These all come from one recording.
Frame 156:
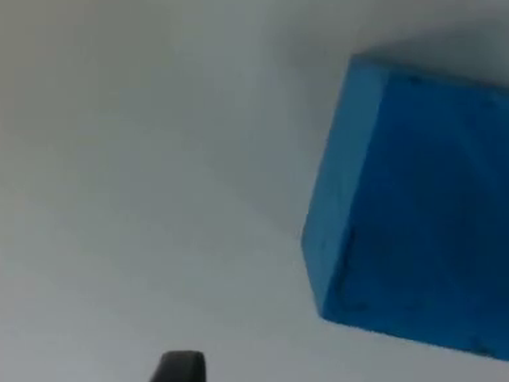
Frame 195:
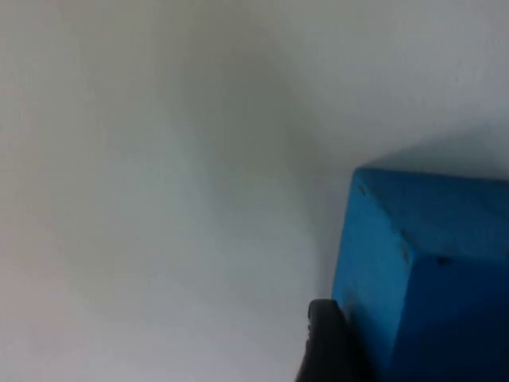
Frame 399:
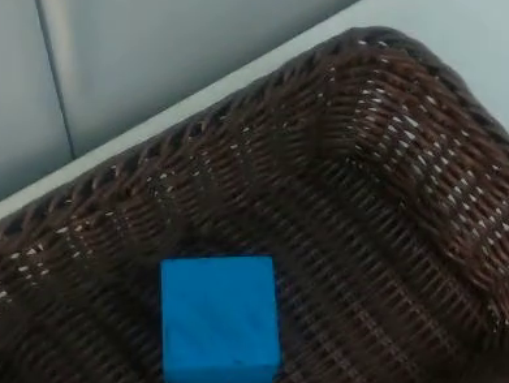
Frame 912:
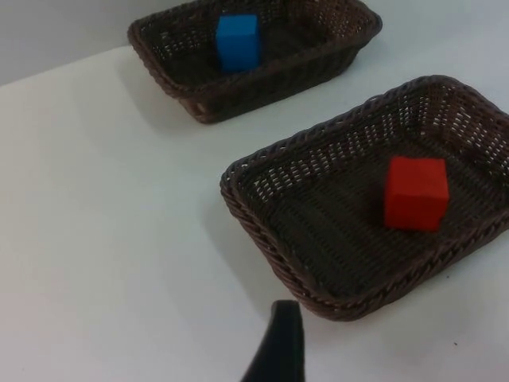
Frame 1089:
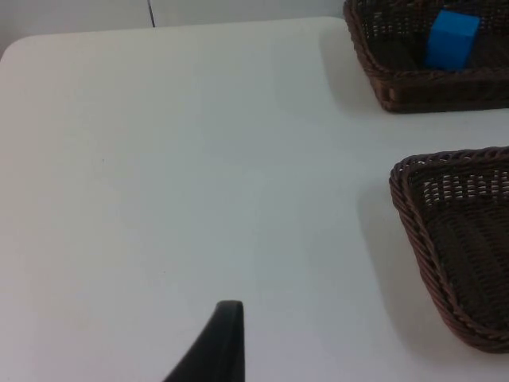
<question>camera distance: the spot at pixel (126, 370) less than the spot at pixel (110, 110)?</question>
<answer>Yes</answer>
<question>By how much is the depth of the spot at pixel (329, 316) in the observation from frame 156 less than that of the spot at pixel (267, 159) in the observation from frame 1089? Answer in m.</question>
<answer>0.40 m</answer>
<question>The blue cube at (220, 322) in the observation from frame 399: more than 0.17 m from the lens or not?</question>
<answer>Yes</answer>
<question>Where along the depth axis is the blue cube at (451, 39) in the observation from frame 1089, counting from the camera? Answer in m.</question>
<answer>Approximately 0.58 m</answer>
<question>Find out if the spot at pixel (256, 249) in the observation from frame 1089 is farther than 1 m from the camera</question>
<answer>No</answer>
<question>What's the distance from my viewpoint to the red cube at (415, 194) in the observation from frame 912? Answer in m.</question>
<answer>Approximately 0.43 m</answer>
